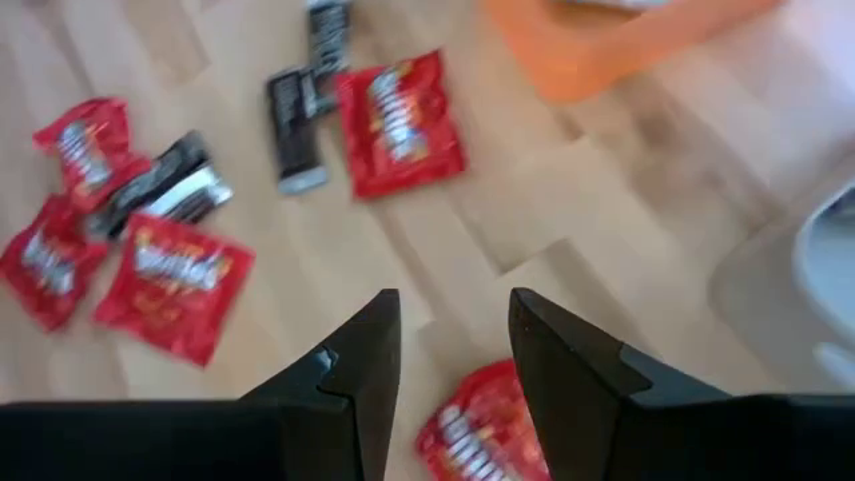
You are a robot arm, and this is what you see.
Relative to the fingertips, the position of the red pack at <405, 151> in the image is higher.
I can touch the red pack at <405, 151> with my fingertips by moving 23 mm to the left, 13 mm up and 161 mm forward.
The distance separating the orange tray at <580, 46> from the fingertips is 150 mm.
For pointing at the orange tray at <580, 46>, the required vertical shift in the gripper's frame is up.
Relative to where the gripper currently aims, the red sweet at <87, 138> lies 232 mm to the left and 17 mm up.
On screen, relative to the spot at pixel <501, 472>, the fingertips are higher.
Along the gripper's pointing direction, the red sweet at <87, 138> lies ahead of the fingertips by 189 mm.
